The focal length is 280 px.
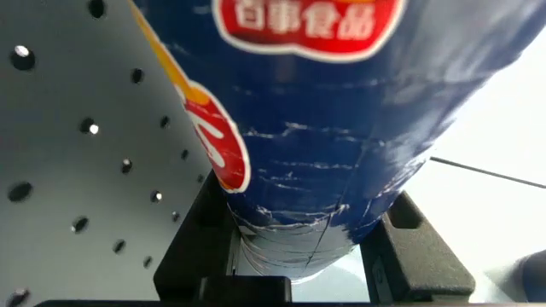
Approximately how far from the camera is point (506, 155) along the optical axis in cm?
25.1

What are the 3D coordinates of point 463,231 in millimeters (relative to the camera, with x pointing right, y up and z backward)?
(148, -60, -213)

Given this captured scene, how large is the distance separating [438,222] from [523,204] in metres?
0.07

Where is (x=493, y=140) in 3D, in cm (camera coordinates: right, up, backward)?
(20.9, 1.3, -26.1)

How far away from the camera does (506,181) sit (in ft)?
0.78

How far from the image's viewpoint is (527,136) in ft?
0.86

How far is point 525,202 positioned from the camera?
0.22 m

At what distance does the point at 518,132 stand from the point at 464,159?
68mm

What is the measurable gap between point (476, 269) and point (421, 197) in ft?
0.20

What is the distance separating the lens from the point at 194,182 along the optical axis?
147 millimetres

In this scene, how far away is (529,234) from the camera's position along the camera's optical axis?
20.9 centimetres

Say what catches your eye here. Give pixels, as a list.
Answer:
- can [324,128]

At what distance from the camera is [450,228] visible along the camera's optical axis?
21.5cm

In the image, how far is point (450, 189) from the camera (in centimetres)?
23.5

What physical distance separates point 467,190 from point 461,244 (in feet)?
0.16
